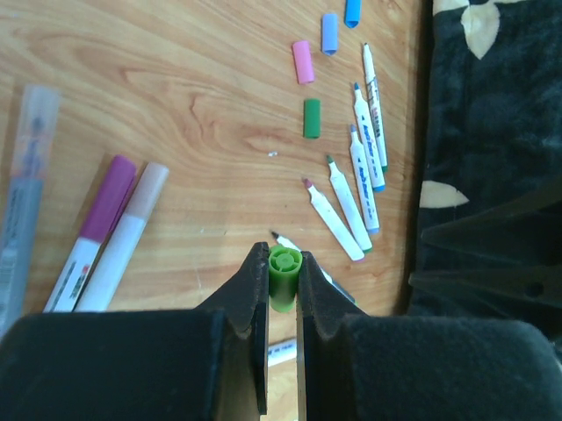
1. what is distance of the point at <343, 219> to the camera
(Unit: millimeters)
324
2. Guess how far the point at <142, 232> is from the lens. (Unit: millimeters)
182
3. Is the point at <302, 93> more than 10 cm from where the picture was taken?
Yes.
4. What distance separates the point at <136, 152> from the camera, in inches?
7.0
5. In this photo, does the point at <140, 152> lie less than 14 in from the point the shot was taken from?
Yes.
